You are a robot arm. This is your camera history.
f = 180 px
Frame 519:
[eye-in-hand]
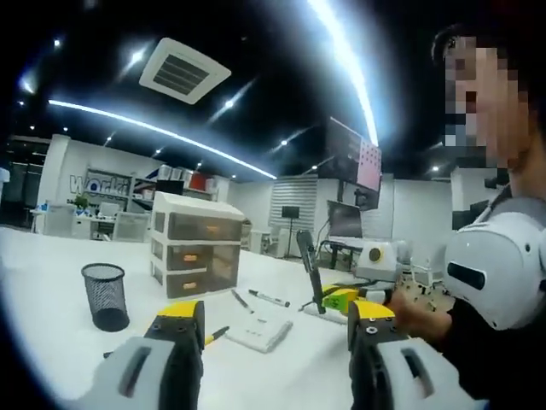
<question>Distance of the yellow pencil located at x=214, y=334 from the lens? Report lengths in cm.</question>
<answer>~25 centimetres</answer>
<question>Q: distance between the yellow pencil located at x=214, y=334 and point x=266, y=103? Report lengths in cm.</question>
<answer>~297 centimetres</answer>
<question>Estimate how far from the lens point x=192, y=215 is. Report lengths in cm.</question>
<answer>~38 centimetres</answer>
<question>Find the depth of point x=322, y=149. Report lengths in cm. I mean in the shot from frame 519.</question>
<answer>~388 centimetres</answer>
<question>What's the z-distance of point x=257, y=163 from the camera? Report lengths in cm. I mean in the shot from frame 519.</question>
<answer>~500 centimetres</answer>
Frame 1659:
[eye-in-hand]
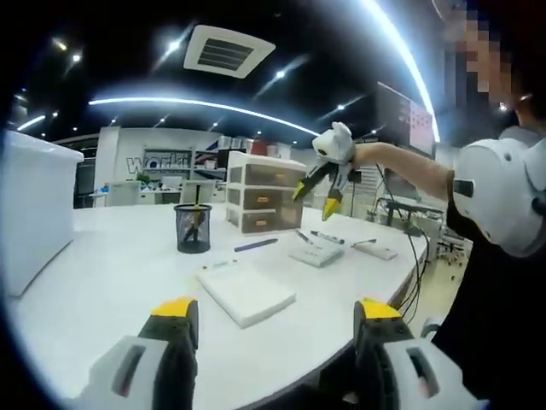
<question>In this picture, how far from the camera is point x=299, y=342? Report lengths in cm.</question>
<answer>~16 centimetres</answer>
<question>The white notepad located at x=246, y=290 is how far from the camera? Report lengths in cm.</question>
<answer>~23 centimetres</answer>
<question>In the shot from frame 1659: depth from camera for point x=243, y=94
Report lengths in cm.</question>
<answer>~300 centimetres</answer>
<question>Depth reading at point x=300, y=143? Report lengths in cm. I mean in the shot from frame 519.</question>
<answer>~370 centimetres</answer>
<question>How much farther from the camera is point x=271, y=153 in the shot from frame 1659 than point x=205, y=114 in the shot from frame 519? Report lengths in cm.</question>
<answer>325 centimetres</answer>
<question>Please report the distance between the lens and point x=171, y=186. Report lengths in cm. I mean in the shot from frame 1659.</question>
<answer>~317 centimetres</answer>
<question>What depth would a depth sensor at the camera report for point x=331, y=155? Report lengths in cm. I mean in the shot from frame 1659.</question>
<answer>~34 centimetres</answer>
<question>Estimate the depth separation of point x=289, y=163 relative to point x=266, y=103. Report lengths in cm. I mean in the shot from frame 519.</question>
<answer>~244 centimetres</answer>
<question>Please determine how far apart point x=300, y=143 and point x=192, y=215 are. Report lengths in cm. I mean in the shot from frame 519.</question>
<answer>~376 centimetres</answer>
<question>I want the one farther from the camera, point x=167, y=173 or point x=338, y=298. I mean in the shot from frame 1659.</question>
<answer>point x=167, y=173</answer>
